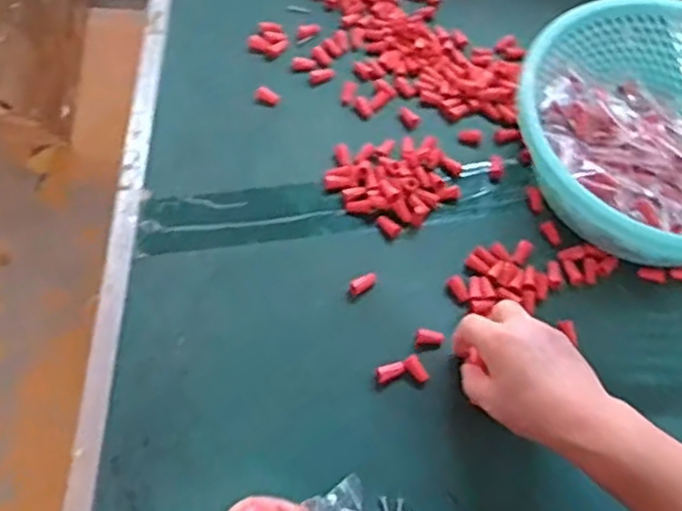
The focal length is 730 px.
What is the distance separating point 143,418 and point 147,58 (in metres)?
0.382

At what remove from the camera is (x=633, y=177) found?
25.87 inches

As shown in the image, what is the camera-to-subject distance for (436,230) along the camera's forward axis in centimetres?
66.7

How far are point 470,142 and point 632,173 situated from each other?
6.23 inches

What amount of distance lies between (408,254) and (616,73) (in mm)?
301

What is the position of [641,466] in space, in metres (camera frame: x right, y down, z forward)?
(0.194, 0.135, 0.474)

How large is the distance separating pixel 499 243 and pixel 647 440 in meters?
0.229

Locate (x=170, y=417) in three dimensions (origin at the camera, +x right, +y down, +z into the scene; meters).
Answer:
(-0.135, 0.126, 0.599)

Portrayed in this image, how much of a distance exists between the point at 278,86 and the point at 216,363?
29.2 centimetres

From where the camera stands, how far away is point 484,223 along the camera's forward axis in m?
0.669

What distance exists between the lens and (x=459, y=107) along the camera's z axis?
0.732m

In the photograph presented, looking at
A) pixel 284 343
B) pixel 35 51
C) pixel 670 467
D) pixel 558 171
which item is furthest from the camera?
pixel 35 51

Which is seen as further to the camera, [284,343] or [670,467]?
[284,343]

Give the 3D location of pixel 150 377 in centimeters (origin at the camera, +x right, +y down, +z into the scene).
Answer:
(-15.4, 9.6, 60.9)

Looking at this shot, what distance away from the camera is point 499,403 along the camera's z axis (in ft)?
1.740

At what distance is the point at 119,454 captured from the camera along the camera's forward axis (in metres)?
0.572

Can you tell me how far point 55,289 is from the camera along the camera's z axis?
1434 mm

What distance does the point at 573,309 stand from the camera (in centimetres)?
65.3

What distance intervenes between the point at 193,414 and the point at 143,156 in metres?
0.250

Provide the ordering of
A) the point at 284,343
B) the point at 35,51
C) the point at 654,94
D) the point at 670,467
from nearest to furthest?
the point at 670,467 → the point at 284,343 → the point at 654,94 → the point at 35,51

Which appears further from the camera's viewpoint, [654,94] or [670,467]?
[654,94]

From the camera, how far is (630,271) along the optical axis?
661 mm

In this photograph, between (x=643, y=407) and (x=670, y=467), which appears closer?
(x=670, y=467)
